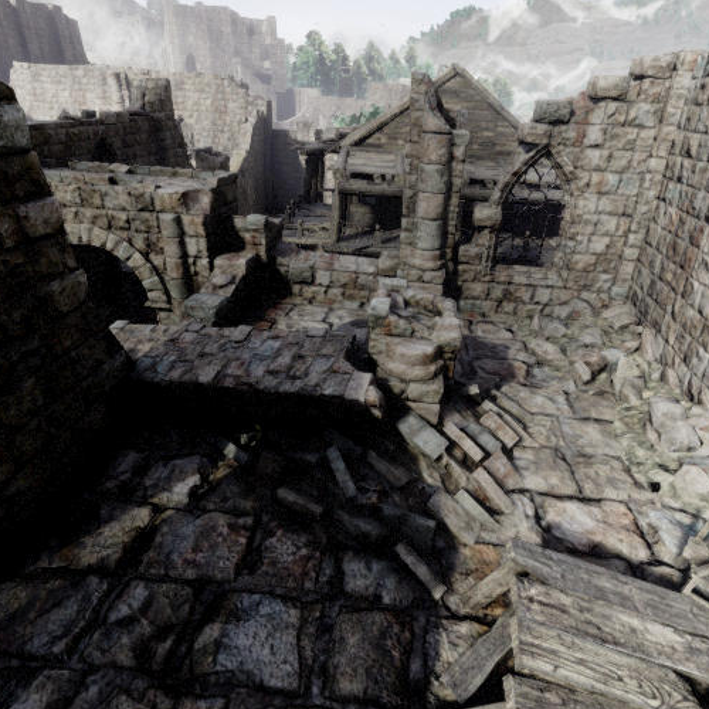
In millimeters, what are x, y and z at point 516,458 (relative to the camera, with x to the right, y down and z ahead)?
(2501, 1585, 6900)

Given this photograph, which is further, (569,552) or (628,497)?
(628,497)

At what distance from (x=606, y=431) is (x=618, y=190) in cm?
583

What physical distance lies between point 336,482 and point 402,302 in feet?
9.75

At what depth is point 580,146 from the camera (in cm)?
946

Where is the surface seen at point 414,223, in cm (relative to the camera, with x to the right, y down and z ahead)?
(144, -312, 1049)

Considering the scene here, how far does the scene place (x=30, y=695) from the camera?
435 cm

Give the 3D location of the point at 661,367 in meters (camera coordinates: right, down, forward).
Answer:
(6.23, 0.27, 8.79)

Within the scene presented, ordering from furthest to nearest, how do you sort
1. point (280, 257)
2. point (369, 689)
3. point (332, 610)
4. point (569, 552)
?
point (280, 257), point (569, 552), point (332, 610), point (369, 689)

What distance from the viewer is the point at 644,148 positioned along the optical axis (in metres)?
9.27

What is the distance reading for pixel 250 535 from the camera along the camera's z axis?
5.74 m

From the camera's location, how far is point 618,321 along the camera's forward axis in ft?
31.7

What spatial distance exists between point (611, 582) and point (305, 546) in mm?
3302

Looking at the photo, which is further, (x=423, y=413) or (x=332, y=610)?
(x=423, y=413)

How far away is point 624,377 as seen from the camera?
28.0 ft

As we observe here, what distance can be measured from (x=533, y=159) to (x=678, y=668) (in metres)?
9.33

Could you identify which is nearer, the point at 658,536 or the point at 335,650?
the point at 335,650

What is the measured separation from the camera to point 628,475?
6.61 metres

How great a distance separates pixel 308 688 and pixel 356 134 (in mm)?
17756

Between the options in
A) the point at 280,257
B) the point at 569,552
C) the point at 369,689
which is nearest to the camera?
the point at 369,689

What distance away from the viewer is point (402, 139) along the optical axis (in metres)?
17.6

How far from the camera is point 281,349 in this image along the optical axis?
699cm

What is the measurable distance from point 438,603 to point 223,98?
35.2m
